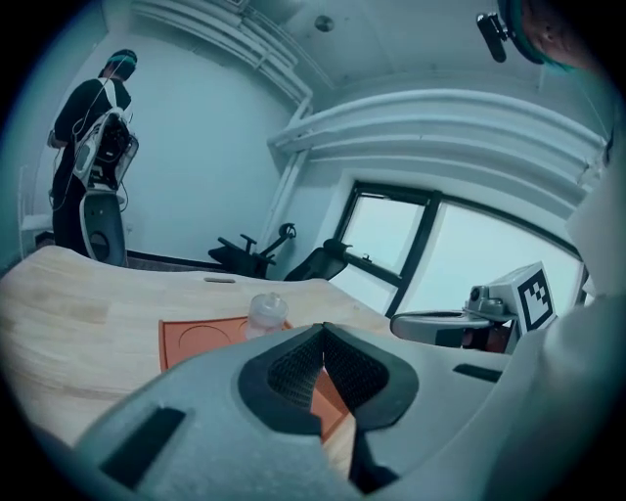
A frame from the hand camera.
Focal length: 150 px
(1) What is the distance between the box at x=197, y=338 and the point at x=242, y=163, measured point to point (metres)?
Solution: 2.076
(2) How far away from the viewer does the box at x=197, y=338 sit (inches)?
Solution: 6.8
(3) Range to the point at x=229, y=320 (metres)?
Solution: 0.246
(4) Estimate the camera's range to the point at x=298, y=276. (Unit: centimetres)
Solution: 130.4
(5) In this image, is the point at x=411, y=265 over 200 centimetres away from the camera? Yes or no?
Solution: no
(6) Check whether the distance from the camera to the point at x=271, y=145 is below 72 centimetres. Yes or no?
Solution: no
